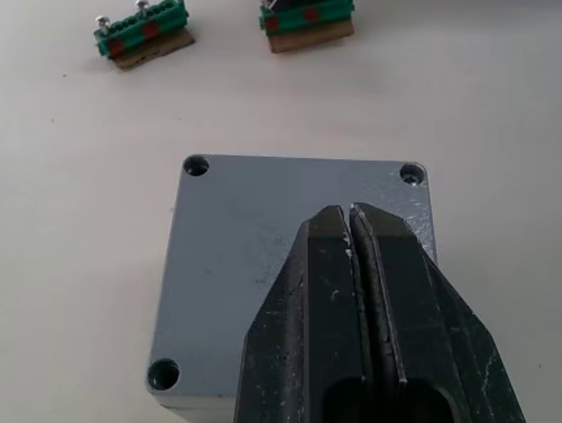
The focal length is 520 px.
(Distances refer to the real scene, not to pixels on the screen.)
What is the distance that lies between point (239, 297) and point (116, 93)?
15.2cm

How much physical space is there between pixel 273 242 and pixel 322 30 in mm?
153

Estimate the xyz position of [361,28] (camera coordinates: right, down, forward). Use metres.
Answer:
(0.044, -0.099, 0.271)

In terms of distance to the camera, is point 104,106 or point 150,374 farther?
point 104,106

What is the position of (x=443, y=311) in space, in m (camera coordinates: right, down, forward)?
(0.021, 0.013, 0.067)

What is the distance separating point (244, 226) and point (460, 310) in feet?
0.290

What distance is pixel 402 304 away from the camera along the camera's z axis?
65 millimetres

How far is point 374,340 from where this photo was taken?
64 millimetres

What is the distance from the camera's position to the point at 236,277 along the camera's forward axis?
0.141 metres

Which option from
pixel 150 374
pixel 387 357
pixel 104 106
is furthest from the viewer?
pixel 104 106

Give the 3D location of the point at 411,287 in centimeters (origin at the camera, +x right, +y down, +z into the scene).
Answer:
(1.7, 1.0, 6.7)

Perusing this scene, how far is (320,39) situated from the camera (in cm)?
25.9

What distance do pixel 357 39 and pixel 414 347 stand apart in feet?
0.765

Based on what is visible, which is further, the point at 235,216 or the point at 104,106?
the point at 104,106

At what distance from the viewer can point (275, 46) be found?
257mm

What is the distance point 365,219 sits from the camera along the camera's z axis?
82 mm

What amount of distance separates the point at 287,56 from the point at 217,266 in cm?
15.1

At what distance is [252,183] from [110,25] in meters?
0.142

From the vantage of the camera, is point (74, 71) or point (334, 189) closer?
point (334, 189)

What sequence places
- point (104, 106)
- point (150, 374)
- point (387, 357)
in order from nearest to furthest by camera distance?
point (387, 357) < point (150, 374) < point (104, 106)

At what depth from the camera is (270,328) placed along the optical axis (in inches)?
2.61

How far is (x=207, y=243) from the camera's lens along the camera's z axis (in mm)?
146

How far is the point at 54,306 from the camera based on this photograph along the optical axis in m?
0.195
